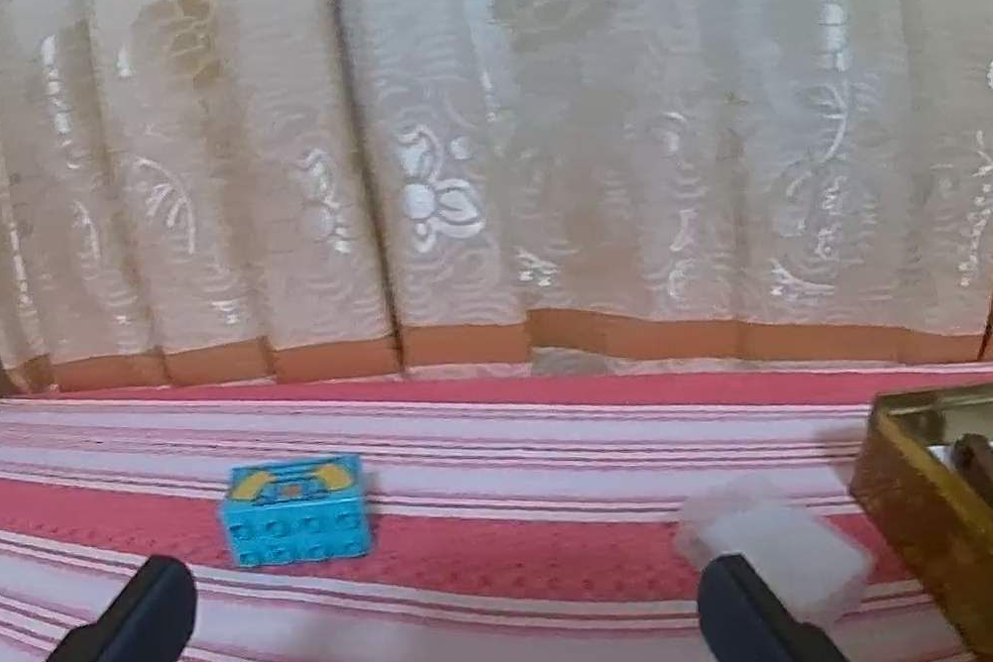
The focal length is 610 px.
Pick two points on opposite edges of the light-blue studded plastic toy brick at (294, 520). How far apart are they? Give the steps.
Physical size ≈ 4.7 cm
Edge pixels: (287, 461), (299, 561)
Size in the image = √((299 − 287)² + (561 − 461)²) = 101 px
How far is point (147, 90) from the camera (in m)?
0.352
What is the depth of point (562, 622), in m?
0.219
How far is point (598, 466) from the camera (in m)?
0.317
